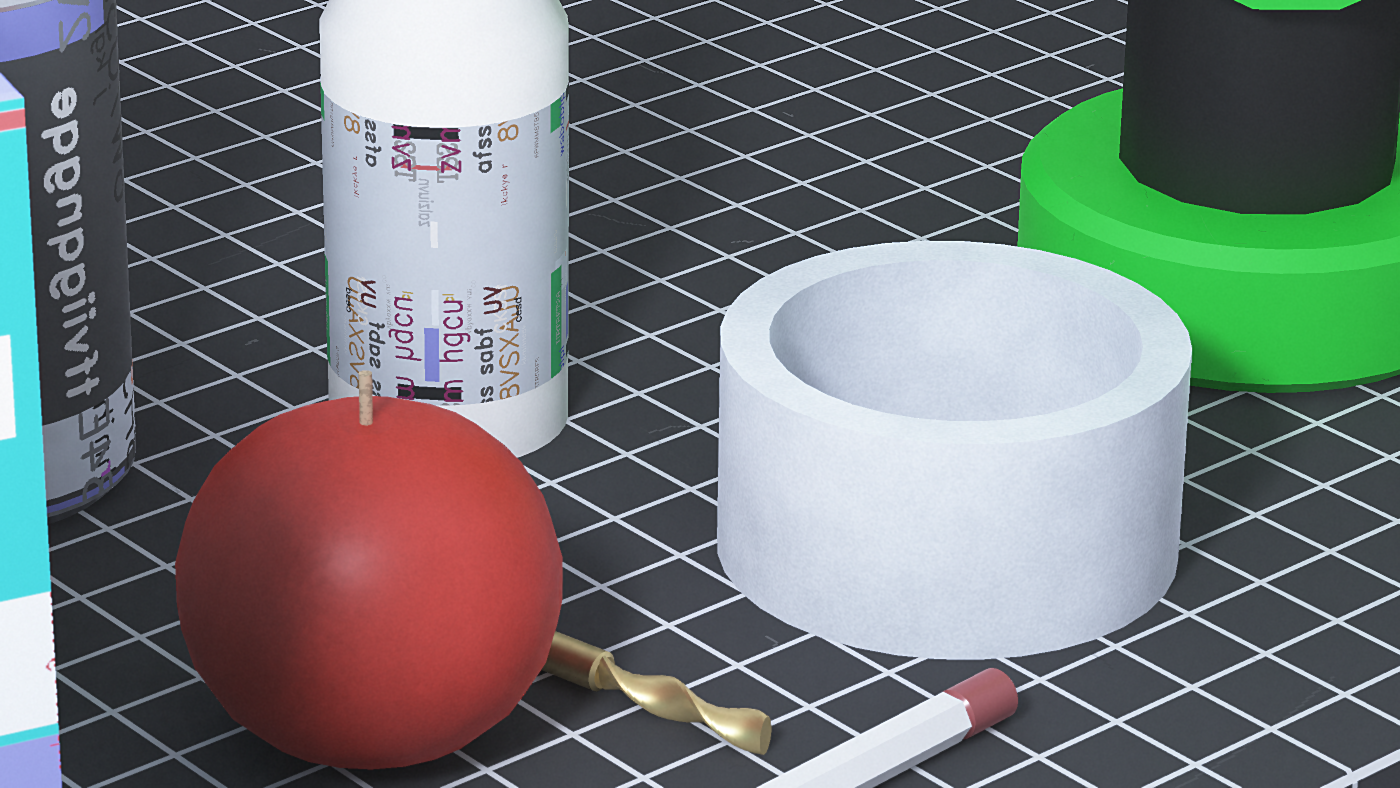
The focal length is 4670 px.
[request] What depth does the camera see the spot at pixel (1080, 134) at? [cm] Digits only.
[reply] 107.9
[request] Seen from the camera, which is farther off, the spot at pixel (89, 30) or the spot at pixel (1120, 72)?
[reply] spot at pixel (1120, 72)
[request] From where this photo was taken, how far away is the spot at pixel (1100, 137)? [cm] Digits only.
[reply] 107.7
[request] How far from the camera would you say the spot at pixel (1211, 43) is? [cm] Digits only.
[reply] 102.6
